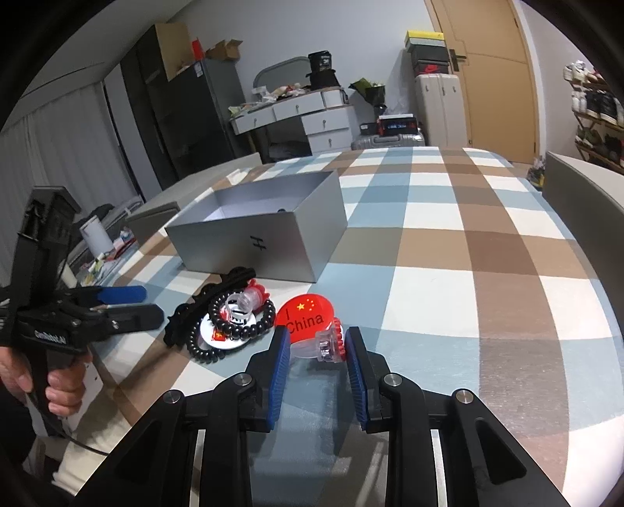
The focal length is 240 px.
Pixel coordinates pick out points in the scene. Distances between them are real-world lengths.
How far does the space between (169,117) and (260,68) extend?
1020 mm

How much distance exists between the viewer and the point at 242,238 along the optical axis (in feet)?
0.63

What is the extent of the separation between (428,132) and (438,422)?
170.5 cm

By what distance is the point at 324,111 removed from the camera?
1443 millimetres

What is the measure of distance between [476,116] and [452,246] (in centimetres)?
216.3

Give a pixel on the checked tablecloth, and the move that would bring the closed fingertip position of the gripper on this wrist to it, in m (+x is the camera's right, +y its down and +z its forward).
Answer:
[449,249], offset (0.112, -0.055, 0.057)

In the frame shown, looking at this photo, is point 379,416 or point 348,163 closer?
point 379,416

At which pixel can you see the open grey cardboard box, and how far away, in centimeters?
(257, 238), 18.6 centimeters

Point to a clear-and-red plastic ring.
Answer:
(331, 343)

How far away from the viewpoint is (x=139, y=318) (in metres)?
0.12

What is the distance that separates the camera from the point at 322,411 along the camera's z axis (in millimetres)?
111

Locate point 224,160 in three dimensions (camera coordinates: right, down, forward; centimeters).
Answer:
(-84.5, -99.4, 187.6)

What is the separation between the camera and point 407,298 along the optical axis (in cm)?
15.8

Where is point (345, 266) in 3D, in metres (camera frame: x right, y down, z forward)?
(0.023, -0.004, 0.203)

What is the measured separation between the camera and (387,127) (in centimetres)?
121.7

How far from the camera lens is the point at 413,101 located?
5.023 feet

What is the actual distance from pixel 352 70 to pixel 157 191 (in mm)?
2579

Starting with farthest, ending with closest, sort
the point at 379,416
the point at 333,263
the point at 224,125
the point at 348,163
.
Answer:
1. the point at 224,125
2. the point at 348,163
3. the point at 333,263
4. the point at 379,416

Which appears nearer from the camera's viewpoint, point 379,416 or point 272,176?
point 379,416

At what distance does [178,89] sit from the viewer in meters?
1.45
